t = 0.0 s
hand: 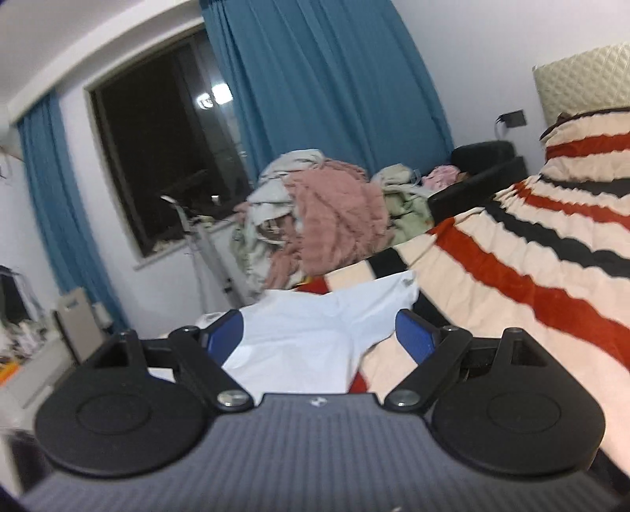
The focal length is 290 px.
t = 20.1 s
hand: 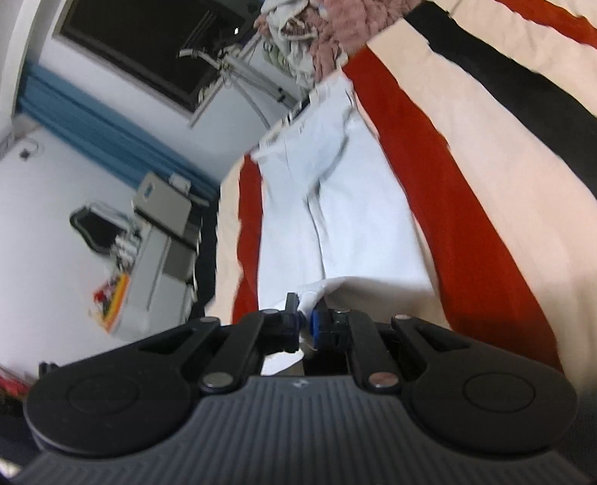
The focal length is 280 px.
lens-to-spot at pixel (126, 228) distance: 1.76 metres.
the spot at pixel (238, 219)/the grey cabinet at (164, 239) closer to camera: The spot at pixel (238, 219).
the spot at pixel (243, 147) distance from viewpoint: 1.93 metres.
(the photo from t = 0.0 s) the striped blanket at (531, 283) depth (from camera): 0.44 metres.
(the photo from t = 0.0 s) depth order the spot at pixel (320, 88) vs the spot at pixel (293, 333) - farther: The spot at pixel (320, 88).
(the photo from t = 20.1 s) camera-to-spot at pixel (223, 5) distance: 1.26 metres.
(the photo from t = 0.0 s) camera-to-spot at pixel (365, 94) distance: 1.74 metres.
